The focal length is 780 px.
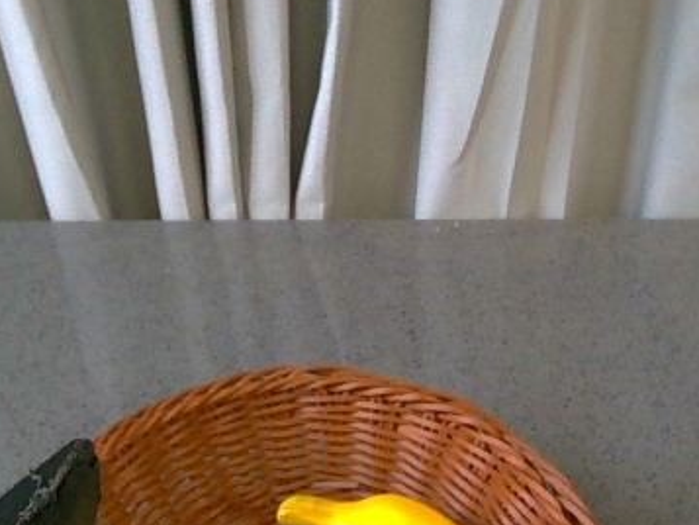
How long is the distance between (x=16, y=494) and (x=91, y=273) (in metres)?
0.542

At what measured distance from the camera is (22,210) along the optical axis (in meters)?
0.724

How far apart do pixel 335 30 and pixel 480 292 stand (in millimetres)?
216

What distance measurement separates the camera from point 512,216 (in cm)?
65.7

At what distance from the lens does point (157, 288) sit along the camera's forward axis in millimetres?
578

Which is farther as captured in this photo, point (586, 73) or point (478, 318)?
point (586, 73)

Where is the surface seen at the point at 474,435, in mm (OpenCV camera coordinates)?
(57, 79, 350)

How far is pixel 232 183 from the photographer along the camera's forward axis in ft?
2.156

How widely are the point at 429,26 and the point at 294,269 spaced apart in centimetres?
20.4

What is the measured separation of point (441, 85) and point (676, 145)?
0.640ft

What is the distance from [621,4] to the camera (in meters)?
0.562

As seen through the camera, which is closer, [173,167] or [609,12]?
[609,12]

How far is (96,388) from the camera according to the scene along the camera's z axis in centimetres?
48.0

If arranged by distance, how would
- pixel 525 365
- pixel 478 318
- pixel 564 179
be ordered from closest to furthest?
pixel 525 365 → pixel 478 318 → pixel 564 179

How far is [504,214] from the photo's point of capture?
0.653 metres

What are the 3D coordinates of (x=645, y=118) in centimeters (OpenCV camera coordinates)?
(23.5, -11.4, 61.8)

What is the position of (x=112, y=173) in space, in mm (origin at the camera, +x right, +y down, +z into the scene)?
(-208, -78, 690)

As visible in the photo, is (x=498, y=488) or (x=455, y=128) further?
(x=455, y=128)

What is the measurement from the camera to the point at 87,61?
0.637 metres

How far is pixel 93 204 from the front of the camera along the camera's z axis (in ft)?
2.222

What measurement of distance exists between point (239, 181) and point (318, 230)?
0.261ft

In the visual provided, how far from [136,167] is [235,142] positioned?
0.351 feet

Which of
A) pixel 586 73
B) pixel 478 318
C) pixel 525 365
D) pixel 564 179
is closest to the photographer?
pixel 525 365
